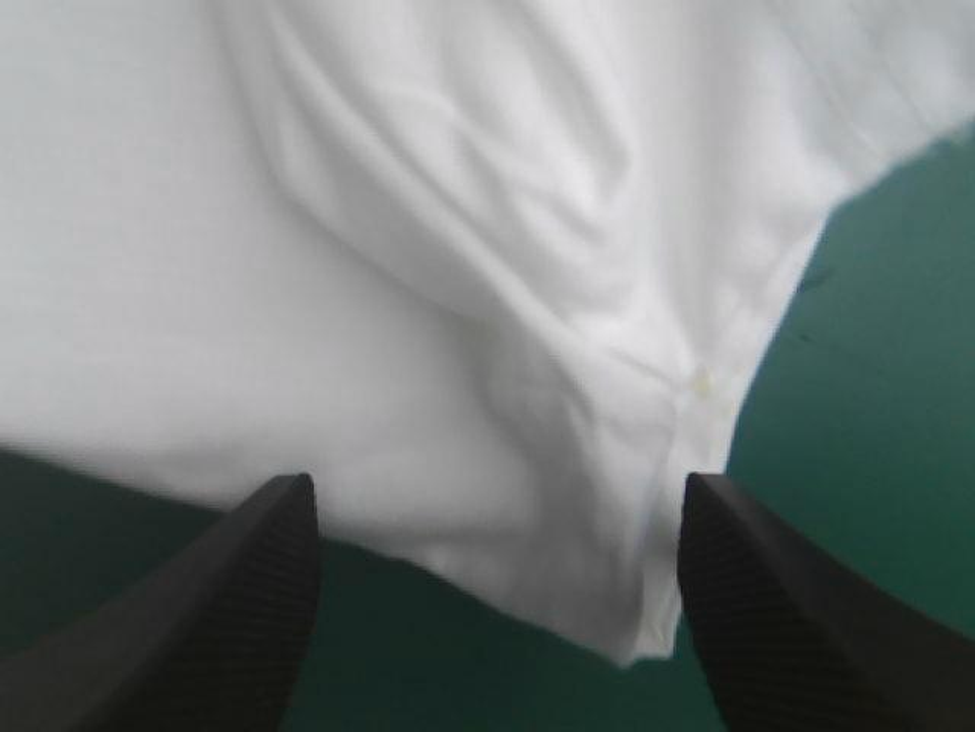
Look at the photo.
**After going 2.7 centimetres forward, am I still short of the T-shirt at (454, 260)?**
Nope

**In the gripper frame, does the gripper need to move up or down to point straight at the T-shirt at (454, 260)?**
Up

